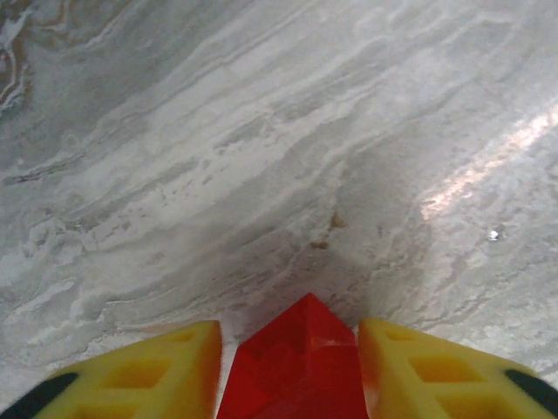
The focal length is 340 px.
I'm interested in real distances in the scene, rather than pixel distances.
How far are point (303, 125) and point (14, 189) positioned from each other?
0.083 m

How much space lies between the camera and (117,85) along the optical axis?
0.271ft

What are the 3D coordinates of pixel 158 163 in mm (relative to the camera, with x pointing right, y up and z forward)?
(-32, 12, 88)

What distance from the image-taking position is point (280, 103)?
0.081 m

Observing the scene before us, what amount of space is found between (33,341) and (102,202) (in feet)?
0.199

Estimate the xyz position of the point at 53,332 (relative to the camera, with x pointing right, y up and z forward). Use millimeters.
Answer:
(-75, -40, 111)

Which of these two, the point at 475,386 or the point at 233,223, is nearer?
the point at 475,386

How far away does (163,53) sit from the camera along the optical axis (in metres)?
0.079

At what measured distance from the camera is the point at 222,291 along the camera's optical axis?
10.0 centimetres

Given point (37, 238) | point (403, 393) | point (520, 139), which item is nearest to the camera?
point (403, 393)

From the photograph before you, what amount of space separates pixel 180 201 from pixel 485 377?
3.05 inches

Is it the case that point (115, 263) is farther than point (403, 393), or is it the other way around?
point (115, 263)

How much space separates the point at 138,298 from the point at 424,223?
0.280 ft

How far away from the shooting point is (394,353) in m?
0.069

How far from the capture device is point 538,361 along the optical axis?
0.323ft

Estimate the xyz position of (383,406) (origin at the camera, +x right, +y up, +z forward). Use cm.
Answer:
(2.0, -4.0, 6.9)

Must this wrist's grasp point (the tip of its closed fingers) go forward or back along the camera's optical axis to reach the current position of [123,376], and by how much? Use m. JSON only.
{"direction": "back", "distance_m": 0.024}

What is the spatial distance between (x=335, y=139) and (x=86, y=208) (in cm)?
7.0

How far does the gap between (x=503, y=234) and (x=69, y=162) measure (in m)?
0.115

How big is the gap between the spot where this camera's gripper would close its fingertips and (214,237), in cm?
3.4

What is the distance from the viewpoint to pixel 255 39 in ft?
0.251

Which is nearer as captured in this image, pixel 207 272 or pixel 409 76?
pixel 409 76

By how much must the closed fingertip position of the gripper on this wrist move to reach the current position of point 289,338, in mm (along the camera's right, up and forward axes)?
(0, 0, -1)

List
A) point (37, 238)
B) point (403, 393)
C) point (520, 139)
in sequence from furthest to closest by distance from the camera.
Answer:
point (37, 238), point (520, 139), point (403, 393)

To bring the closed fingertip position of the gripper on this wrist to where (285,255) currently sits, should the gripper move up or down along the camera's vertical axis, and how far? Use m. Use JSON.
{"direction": "up", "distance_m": 0.023}

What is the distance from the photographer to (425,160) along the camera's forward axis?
3.23 inches

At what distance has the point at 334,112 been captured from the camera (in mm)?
80
